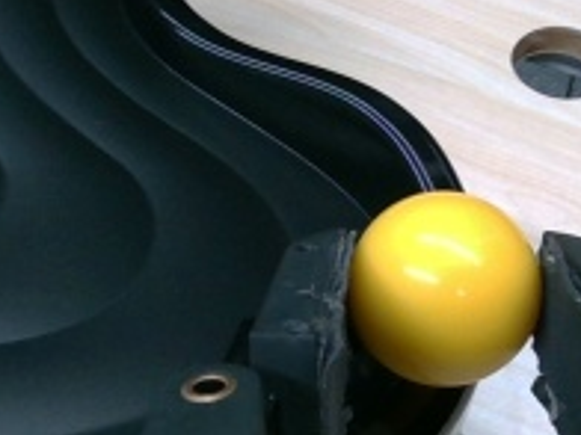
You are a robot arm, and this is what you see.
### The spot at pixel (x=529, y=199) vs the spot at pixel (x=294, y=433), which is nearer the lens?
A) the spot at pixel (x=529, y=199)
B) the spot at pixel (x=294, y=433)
B

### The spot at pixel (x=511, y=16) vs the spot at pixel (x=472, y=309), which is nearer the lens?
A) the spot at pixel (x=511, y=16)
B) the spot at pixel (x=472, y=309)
B

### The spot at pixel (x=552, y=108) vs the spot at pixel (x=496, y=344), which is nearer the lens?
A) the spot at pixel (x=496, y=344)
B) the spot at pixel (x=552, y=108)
A

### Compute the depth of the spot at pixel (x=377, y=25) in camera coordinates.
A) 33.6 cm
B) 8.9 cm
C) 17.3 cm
A

